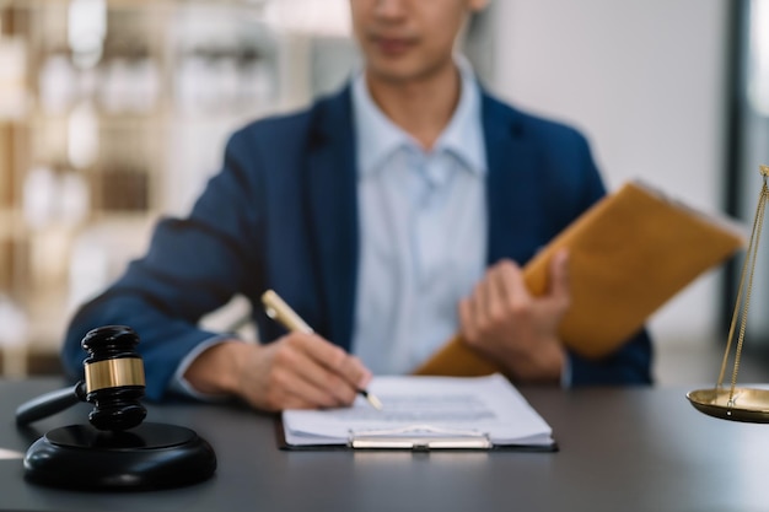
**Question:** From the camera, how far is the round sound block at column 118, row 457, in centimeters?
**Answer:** Around 104.6 cm

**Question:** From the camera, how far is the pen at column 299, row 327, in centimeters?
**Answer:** Around 134.7 cm

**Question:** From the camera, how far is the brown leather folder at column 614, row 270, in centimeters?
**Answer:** Around 158.6 cm

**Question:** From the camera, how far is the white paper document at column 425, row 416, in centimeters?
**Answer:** Around 126.2 cm

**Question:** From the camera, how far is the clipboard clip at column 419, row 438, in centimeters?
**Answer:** Around 117.8 cm

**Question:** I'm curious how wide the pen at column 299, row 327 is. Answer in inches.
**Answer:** Around 0.4 in

